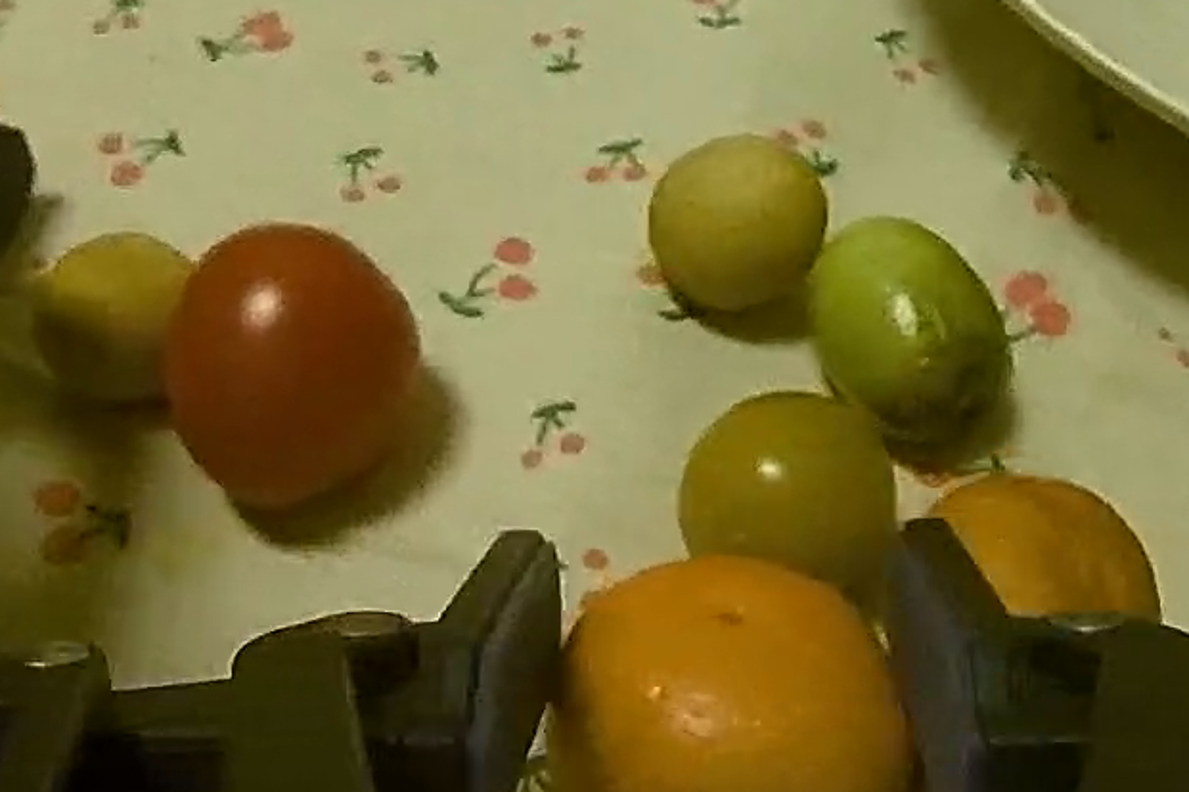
[request] For a person standing where the camera is and facing the same way, which hand, left or right, is farther from the olive-green tomato at pixel (x=785, y=488)?
[reply] left
[request] If this image had been mistakenly mirrored left-to-right, on which side of the green fruit at pixel (x=906, y=328) would the red tomato at pixel (x=288, y=360) appear, right or left?
[reply] right
[request] Scanning the image column by column from left to right, which do you reach first, the yellowish fruit at pixel (x=112, y=318) or the pale yellow fruit at pixel (x=734, y=219)?
[reply] the yellowish fruit
[request] Which side edge of the frame is the green fruit at pixel (x=906, y=328) closest to: right or left?
[reply] right
[request] With pixel x growing to the right, is the x of the red tomato at pixel (x=288, y=360) minus the x of the olive-green tomato at pixel (x=785, y=488) positive or negative?
[reply] negative
[request] Imagine wiping the image blank with a sideways stroke beginning at the right border. Does the yellowish fruit at pixel (x=112, y=318) vanish ahead of the centre point?
[reply] no
